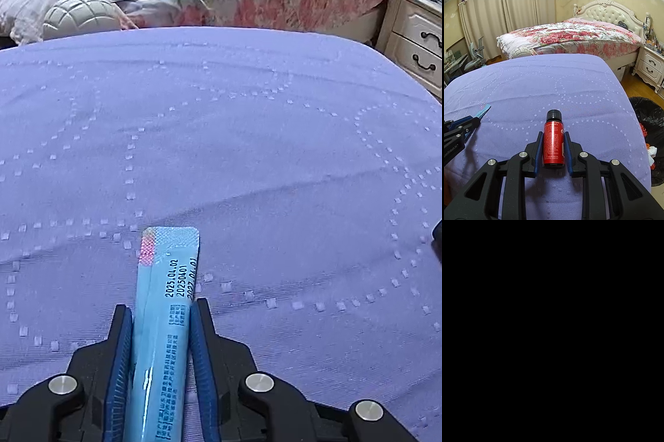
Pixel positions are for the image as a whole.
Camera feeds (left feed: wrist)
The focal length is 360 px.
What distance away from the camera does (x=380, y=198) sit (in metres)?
0.181

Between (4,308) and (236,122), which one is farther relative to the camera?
(236,122)

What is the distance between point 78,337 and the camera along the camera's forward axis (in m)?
0.114

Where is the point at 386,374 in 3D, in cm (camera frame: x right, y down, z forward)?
(6.6, 5.8, 12.1)

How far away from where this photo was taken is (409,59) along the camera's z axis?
4.690ft

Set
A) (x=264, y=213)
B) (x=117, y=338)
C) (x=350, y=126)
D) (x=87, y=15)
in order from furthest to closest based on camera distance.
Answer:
(x=87, y=15) > (x=350, y=126) > (x=264, y=213) > (x=117, y=338)

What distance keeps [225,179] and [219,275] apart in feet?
0.174

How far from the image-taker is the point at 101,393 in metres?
0.074

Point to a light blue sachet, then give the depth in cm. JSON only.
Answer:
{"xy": [164, 331], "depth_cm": 11.3}

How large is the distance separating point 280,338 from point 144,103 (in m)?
0.155

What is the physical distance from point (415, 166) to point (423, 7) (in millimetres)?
1603

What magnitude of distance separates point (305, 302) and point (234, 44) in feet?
0.753

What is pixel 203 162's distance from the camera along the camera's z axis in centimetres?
17.8

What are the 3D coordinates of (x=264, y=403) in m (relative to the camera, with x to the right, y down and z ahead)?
(0.011, 0.040, 0.073)

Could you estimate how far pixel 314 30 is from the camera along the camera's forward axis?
89.0cm

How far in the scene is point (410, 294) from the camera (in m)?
0.145

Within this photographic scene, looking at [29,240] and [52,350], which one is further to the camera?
[29,240]

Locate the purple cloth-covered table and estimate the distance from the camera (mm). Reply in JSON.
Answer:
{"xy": [38, 195], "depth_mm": 151}

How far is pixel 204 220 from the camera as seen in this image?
15.5 cm
